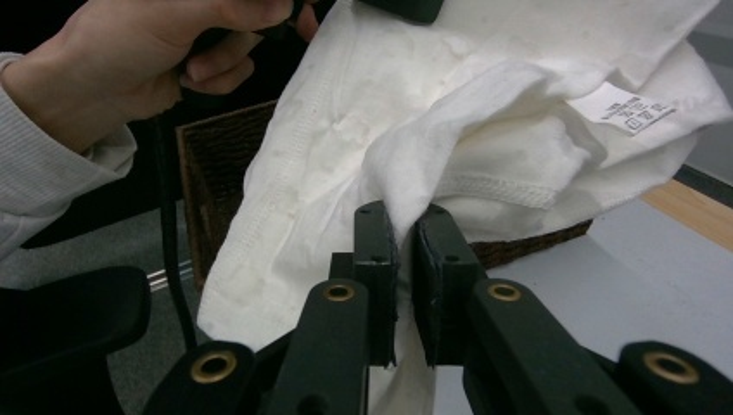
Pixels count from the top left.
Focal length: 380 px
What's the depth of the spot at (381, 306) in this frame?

77 mm

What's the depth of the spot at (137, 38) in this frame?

165 mm

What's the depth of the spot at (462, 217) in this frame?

117 mm

